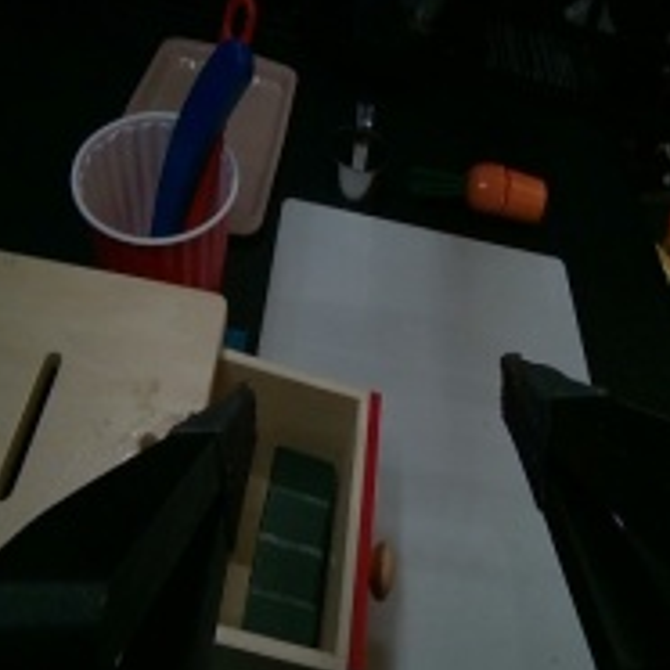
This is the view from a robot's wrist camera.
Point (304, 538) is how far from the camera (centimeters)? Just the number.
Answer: 27.7
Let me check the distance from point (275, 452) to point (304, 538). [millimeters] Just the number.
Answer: 39
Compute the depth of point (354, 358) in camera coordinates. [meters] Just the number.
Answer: 0.397
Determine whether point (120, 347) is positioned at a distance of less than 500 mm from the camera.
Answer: yep
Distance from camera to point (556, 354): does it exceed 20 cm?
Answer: yep
